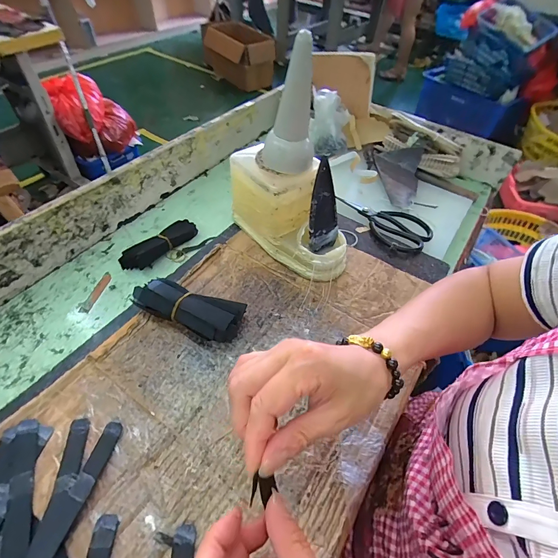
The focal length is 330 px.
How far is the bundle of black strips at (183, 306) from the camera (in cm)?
41.9
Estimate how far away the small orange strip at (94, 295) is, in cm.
50.5
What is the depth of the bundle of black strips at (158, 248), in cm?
55.1
